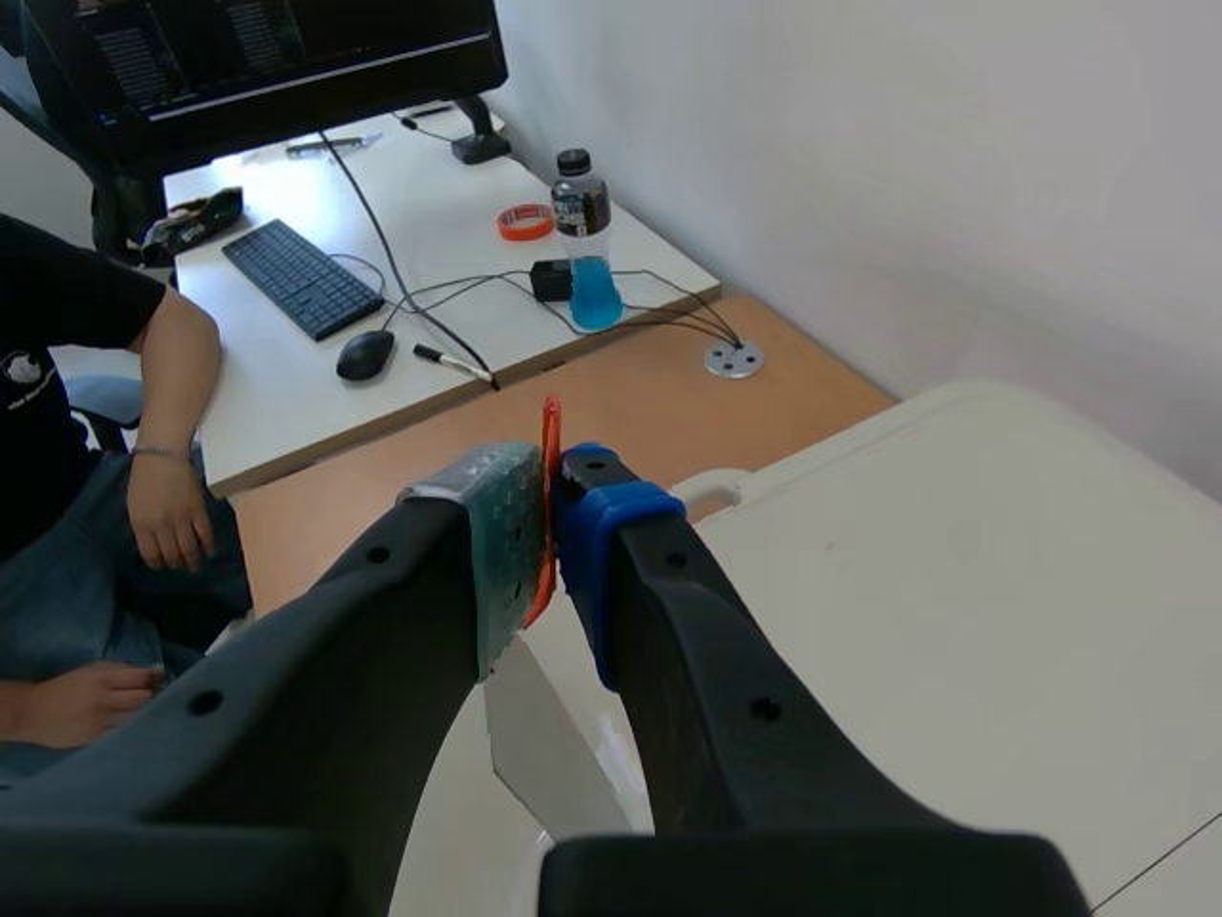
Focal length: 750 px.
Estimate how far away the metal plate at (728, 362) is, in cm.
94.7
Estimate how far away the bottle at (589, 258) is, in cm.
94.4
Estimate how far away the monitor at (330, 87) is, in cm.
107.9
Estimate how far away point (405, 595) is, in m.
0.086
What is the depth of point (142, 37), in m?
1.024
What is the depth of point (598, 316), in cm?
99.2
